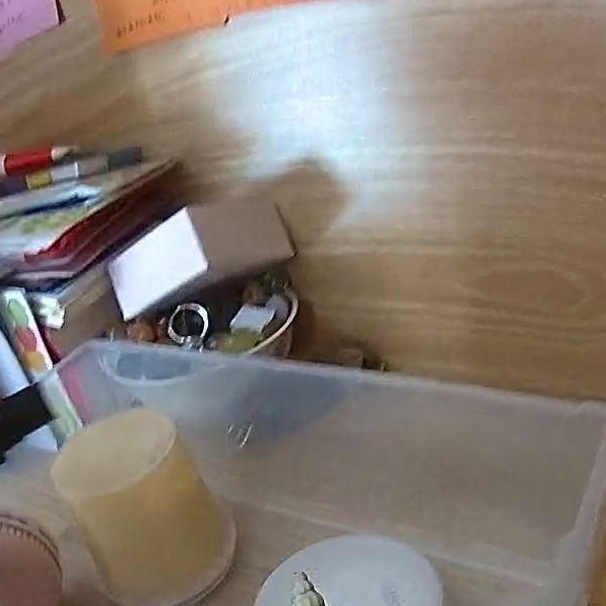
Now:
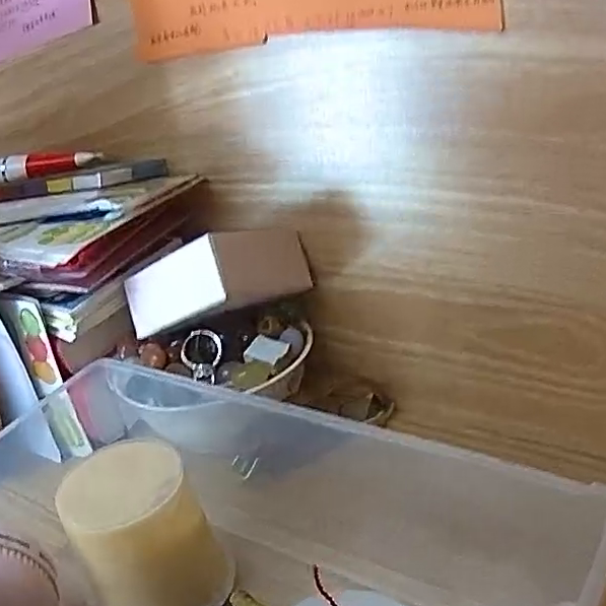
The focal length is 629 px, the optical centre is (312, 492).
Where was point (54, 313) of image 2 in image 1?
[41, 301]
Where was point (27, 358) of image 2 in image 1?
[18, 348]
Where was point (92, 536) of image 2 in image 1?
[90, 502]
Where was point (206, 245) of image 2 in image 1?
[185, 218]
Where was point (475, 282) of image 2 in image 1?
[453, 234]
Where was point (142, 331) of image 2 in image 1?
[128, 311]
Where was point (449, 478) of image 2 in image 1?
[440, 415]
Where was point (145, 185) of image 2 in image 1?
[122, 171]
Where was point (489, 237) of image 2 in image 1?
[462, 187]
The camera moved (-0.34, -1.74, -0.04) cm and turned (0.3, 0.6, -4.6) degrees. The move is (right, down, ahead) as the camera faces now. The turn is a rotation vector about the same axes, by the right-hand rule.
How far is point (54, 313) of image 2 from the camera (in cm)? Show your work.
Match in image 1: (41, 301)
Lens distortion: too large to triangulate
Estimated depth ≈ 30.3 cm
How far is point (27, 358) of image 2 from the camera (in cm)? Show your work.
Match in image 1: (18, 348)
Lens distortion: too large to triangulate
Estimated depth ≈ 32.9 cm
